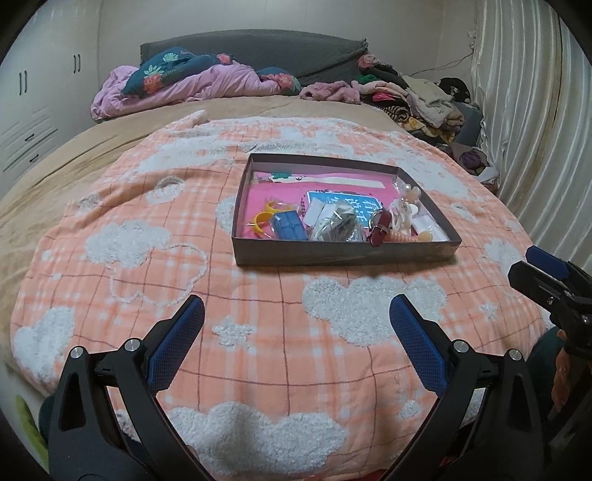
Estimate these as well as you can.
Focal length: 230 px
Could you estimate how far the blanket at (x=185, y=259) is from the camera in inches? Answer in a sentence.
The camera sees the blanket at (x=185, y=259) at a depth of 9.3 inches.
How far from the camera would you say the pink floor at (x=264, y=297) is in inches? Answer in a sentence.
The scene depth at the pink floor at (x=264, y=297) is 8.7 inches.
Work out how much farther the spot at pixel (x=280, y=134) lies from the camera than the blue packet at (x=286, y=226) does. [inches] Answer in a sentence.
The distance from the camera to the spot at pixel (x=280, y=134) minus the distance to the blue packet at (x=286, y=226) comes out to 14.3 inches.
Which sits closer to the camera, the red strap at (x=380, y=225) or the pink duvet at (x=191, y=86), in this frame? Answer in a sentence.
Between the red strap at (x=380, y=225) and the pink duvet at (x=191, y=86), the lens is nearest to the red strap.
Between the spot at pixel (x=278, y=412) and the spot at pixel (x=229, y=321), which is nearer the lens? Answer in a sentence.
Between the spot at pixel (x=229, y=321) and the spot at pixel (x=278, y=412), the lens is nearest to the spot at pixel (x=278, y=412).
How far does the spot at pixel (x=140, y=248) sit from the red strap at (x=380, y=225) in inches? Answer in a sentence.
Measured point to point, the red strap at (x=380, y=225) and the spot at pixel (x=140, y=248) are 11.4 inches apart.
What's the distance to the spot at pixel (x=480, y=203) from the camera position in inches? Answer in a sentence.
The camera's distance to the spot at pixel (x=480, y=203) comes out to 17.1 inches.
